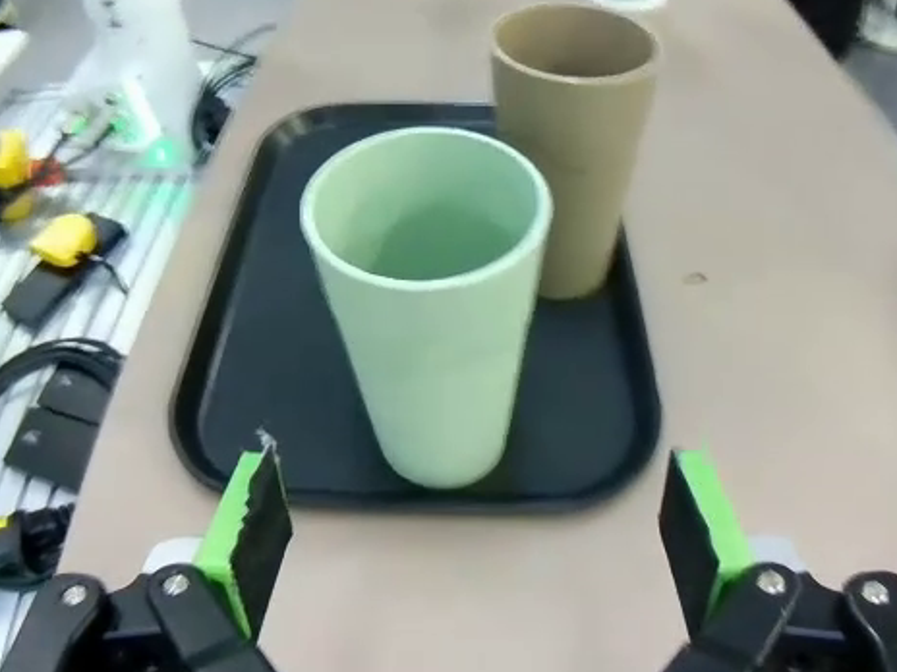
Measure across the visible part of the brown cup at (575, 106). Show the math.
True size ~ 17.1 cm
Opposite edges: (575, 2), (575, 296)
Apparent size = 296 - 2 = 294 px
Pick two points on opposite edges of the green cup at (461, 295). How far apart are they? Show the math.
True size ~ 7.6 cm
Opposite edges: (342, 337), (540, 269)
Apparent size = sqrt((540 - 342)**2 + (337 - 269)**2) = 209 px
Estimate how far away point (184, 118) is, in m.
0.765
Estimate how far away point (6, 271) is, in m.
0.650
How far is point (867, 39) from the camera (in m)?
2.524
